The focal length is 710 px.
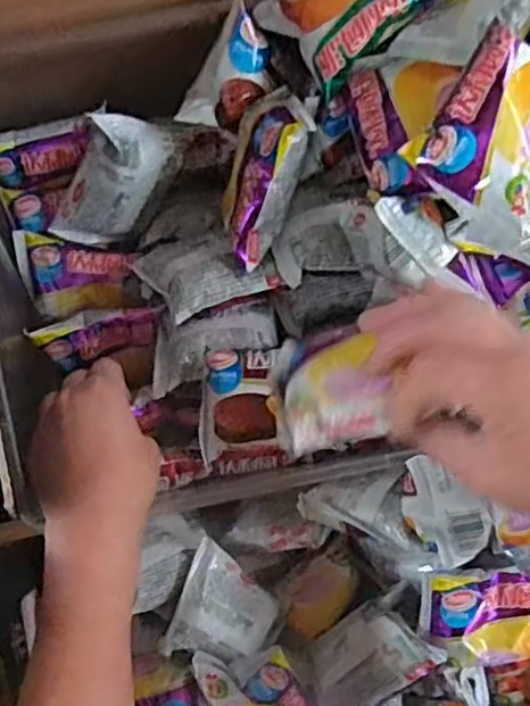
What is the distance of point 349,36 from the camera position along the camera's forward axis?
1.503 feet

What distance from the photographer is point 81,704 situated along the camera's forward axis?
31.5 centimetres

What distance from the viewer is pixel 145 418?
487 mm

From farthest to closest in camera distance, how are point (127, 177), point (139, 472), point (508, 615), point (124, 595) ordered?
point (127, 177) → point (508, 615) → point (139, 472) → point (124, 595)

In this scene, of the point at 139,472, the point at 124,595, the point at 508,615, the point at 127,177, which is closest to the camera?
the point at 124,595

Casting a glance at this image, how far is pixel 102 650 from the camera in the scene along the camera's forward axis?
334 mm

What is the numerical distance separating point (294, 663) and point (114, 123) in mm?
388

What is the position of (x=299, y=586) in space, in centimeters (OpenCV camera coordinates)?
(2.6, 17.5, 51.3)

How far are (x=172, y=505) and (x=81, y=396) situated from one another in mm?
109

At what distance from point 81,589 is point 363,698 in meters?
0.222

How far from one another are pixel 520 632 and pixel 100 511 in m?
0.283

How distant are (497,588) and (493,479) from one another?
0.149m

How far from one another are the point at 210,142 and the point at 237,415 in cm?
20.5

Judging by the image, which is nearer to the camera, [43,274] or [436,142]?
[436,142]

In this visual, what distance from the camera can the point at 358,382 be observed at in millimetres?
366

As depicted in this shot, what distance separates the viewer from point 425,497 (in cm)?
43.2

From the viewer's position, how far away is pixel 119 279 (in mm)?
542

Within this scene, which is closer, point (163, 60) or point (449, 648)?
point (449, 648)

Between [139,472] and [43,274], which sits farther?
[43,274]

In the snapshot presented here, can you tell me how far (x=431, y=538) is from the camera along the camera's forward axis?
430mm

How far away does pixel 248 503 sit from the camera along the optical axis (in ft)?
1.668

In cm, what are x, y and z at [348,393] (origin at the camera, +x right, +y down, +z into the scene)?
(4.1, 2.3, 36.6)

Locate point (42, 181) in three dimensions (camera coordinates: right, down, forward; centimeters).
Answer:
(-16.0, -11.8, 53.0)
